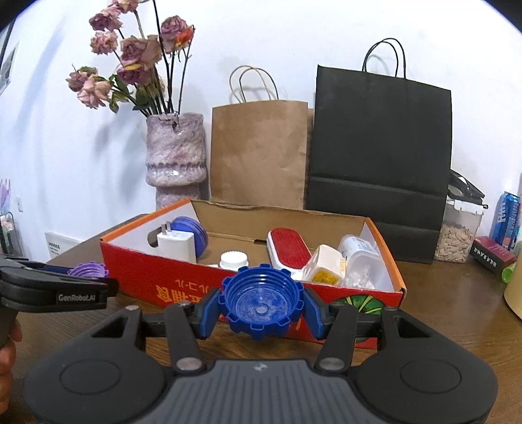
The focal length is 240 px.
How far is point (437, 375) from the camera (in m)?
0.04
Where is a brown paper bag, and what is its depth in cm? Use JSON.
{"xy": [258, 147], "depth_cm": 43.6}
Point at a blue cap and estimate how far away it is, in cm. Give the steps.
Pixel: (260, 301)
Opposite edges: (221, 308), (303, 295)
Apparent span = sqrt((303 - 221)**2 + (308 - 295)**2) = 83 px
Real span ~ 4.5 cm
Depth = focal length * real span / apparent span = 240 * 4.5 / 83 = 13.0 cm
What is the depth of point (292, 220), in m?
0.41
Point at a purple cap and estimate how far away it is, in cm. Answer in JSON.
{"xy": [91, 268], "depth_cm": 20.7}
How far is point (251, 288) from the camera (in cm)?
14.8
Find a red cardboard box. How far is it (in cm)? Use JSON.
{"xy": [149, 277], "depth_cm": 23.4}
